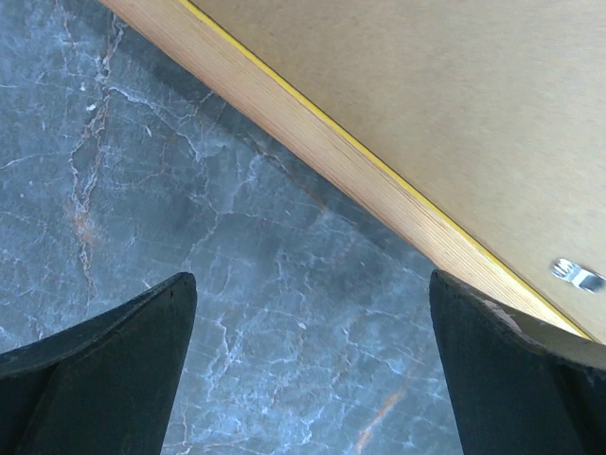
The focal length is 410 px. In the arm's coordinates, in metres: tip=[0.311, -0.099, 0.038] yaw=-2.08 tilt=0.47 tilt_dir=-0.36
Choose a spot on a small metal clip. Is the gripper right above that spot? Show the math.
Small metal clip: at (586, 280)
Where the gripper would land: (315, 249)
Offset right in the image ≈ 0.108 m
Offset up in the image ≈ -0.007 m
Image right, in the arm's axes = (cos(yaw), sin(yaw)) = (cos(-2.08), sin(-2.08)) = (-0.487, -0.873)
Image up, in the arm's axes = (-sin(yaw), cos(yaw)) = (0.873, -0.487)
Move = offset right × image right + offset up × image up = 0.108 × (-0.487, -0.873) + (-0.007) × (0.873, -0.487) = (-0.059, -0.091) m
Goal = tip + move = (0.311, -0.099) + (-0.059, -0.091) = (0.252, -0.190) m
Distance to move = √((-0.059)² + (-0.091)²) = 0.108 m
Lined up (within 0.02 m)? 0.108 ≥ 0.02, so no
